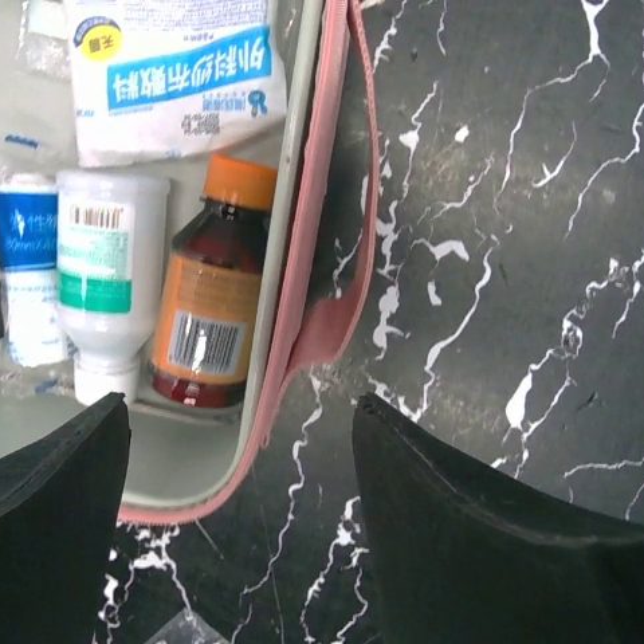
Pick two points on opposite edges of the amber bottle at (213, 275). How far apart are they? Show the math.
True size ≈ 9.8 cm
Endpoints: (191, 405), (233, 160)
Size in pixels = sqrt((233 - 191)^2 + (405 - 160)^2) = 249 px
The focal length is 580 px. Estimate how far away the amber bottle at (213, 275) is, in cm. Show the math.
Distance from the camera = focal length * true size / size in pixels = 580 * 9.8 / 249 = 22.8 cm
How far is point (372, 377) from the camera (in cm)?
27.4
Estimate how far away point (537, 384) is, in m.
0.260
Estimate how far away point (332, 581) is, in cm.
30.6
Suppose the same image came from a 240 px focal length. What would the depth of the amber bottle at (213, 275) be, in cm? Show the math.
Distance from the camera = focal length * true size / size in pixels = 240 * 9.8 / 249 = 9.4 cm
